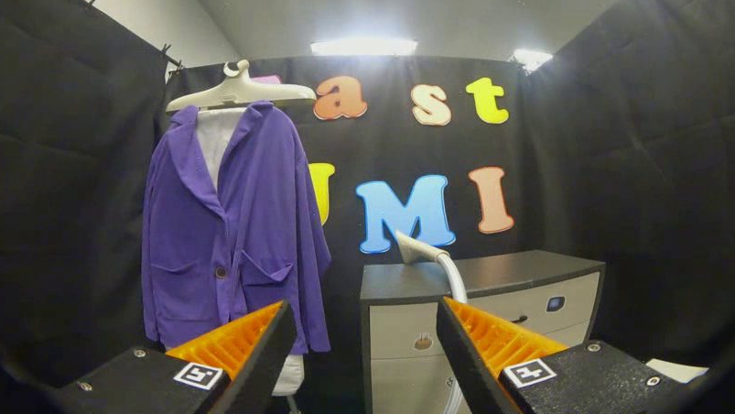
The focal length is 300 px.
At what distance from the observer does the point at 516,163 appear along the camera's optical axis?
1141 millimetres

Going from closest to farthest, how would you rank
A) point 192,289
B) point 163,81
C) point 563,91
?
point 192,289
point 563,91
point 163,81

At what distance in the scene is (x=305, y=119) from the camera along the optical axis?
1.198m

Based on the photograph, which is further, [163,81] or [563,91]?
[163,81]

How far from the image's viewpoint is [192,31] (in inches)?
71.80

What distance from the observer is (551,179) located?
103.2 cm

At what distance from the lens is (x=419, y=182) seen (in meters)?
1.134

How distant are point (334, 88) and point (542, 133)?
3.103 feet

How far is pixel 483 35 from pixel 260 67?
8.621ft

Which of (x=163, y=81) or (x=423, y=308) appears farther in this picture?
(x=163, y=81)

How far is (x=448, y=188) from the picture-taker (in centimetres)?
113.0

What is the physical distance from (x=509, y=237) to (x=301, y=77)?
1198mm

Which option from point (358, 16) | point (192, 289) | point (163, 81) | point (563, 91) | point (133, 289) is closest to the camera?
point (192, 289)

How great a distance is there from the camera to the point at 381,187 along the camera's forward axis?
1.139m

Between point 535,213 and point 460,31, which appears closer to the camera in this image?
point 535,213

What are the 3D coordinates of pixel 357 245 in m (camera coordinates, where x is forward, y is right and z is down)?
(1.105, -0.037, 0.166)

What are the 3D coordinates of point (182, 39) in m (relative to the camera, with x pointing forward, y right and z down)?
(1.713, -1.517, -1.494)

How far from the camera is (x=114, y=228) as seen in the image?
812mm

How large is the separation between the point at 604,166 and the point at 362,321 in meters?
0.950

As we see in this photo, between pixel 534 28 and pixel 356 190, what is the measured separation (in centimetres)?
301.6

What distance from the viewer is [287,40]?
108.26 inches

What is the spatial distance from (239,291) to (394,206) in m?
0.736

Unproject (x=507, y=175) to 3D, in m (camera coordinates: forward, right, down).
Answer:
(1.133, 0.575, -0.137)
